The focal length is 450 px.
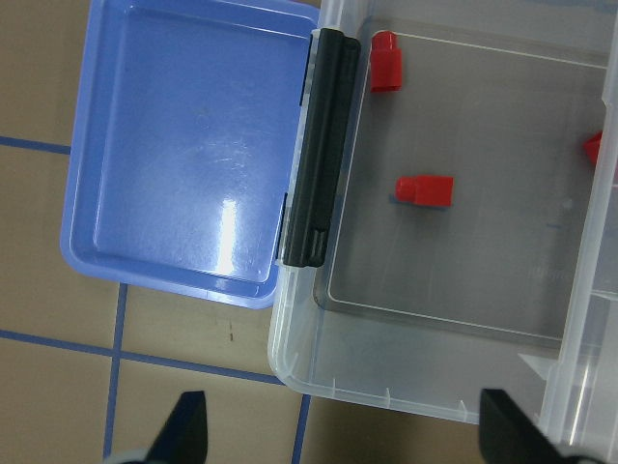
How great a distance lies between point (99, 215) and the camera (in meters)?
0.527

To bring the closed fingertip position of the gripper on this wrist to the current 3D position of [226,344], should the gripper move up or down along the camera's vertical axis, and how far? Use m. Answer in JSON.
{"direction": "down", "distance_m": 0.078}

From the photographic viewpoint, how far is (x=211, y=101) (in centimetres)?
50.6

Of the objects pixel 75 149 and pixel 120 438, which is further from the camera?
pixel 120 438

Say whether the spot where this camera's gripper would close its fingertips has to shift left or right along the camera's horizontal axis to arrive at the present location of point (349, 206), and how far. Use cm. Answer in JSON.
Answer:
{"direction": "right", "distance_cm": 2.9}

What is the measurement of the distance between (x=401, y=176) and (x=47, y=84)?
42.1 centimetres

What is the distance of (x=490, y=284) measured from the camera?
1.687 ft

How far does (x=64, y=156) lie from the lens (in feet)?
1.716

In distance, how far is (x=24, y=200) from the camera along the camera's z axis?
0.531 meters

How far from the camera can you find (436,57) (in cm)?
48.9

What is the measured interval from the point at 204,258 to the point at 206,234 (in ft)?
0.095

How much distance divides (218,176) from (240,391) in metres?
0.260

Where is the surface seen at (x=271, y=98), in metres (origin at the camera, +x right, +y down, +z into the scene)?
(-0.046, -0.150, 0.503)

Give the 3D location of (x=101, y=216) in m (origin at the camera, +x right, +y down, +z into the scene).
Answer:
(-0.249, -0.018, 0.527)

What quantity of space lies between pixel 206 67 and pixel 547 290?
0.464 metres

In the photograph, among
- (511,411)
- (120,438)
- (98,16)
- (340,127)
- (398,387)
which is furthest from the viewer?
(120,438)

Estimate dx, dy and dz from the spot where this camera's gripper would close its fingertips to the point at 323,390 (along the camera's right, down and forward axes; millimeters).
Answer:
(-4, 68, 196)

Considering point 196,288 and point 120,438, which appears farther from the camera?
point 120,438

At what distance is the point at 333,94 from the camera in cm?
33.3

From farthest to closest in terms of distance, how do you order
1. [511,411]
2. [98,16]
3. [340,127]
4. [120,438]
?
[120,438], [98,16], [340,127], [511,411]

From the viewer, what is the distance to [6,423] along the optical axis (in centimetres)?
56.6

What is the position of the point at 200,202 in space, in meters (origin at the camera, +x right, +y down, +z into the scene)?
(-0.131, -0.034, 0.520)

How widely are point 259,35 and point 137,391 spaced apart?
44.8 centimetres

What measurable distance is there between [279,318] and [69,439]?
40.1cm

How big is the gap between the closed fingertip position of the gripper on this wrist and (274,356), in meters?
0.209

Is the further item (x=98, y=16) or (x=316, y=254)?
(x=98, y=16)

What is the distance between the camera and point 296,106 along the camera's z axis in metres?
0.504
